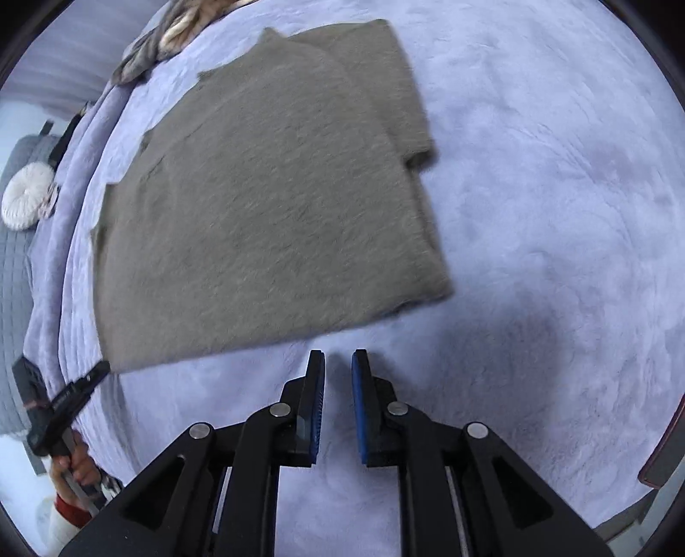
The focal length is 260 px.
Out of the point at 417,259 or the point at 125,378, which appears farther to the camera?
the point at 125,378

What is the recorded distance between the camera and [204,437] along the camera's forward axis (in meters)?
0.064

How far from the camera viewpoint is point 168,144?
0.208 m

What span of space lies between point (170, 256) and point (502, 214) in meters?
0.234

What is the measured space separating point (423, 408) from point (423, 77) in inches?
7.31

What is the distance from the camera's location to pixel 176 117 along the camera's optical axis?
0.668 ft

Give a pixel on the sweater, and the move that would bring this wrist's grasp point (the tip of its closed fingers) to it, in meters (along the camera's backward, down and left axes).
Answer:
(266,193), offset (-0.021, -0.097, 0.044)

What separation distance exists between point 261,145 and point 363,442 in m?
0.179

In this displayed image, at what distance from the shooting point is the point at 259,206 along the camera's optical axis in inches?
5.96

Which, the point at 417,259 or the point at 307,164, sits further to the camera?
the point at 307,164

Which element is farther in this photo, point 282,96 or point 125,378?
point 125,378

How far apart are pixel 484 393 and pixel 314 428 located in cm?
7.6

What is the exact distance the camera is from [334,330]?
12.7cm

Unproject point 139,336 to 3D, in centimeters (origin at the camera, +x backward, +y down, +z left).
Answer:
(-20.5, 4.3, 19.4)

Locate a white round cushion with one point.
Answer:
(26, 193)

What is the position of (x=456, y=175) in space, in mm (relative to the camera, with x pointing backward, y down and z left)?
(-111, -57, -59)

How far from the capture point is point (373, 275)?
0.122 metres

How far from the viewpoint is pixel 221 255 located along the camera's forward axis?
16.1cm

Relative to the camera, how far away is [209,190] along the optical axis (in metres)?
0.173
